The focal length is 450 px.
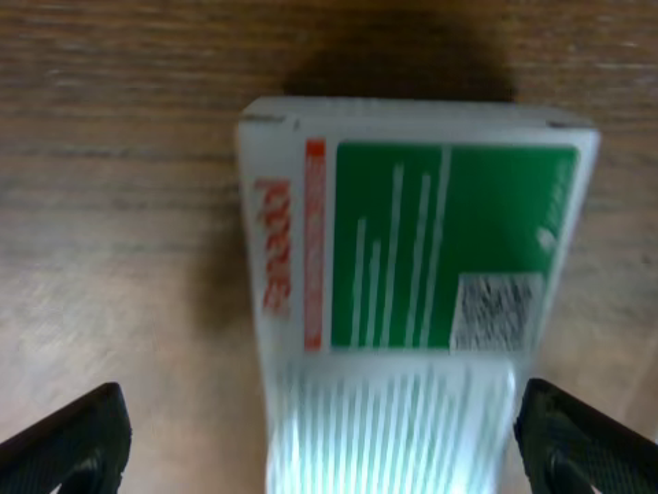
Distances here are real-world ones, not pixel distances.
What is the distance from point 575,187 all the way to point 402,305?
31 mm

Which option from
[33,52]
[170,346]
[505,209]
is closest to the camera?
[505,209]

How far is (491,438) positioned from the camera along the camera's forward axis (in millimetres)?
82

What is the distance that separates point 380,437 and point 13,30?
4.07 inches

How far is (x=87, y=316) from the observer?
11.0cm

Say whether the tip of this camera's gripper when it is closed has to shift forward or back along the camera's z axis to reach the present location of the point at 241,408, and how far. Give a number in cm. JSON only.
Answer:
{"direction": "forward", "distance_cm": 2.4}

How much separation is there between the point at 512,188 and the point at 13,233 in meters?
0.11

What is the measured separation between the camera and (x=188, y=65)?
0.279ft

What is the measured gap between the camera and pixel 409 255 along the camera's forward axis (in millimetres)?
67

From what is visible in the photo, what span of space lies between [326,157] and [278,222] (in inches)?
0.48

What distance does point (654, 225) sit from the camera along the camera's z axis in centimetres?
9.4

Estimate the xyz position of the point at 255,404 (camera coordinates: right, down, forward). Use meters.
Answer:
(-0.020, 0.042, 0.119)

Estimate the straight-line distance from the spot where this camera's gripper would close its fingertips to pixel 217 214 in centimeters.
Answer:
4.7

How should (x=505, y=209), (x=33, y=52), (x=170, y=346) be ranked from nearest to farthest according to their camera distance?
1. (x=505, y=209)
2. (x=33, y=52)
3. (x=170, y=346)

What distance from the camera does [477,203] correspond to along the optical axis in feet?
0.21

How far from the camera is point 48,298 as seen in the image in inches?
4.24

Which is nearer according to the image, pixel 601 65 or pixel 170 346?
pixel 601 65

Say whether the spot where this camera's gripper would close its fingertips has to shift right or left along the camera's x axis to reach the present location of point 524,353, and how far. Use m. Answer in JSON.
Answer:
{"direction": "right", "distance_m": 0.034}

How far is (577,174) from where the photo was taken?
0.06m

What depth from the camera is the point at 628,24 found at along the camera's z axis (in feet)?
0.26

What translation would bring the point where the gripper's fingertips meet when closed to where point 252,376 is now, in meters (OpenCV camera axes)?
(-0.018, 0.000, 0.020)

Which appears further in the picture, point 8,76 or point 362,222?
point 8,76

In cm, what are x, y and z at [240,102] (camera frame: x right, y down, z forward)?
(-1.7, -2.8, 8.8)

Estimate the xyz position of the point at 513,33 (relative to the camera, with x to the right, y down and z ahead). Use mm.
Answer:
(34, -39, 81)

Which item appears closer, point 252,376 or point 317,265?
point 317,265

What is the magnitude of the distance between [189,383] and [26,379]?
1.76 inches

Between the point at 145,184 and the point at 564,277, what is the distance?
95 mm
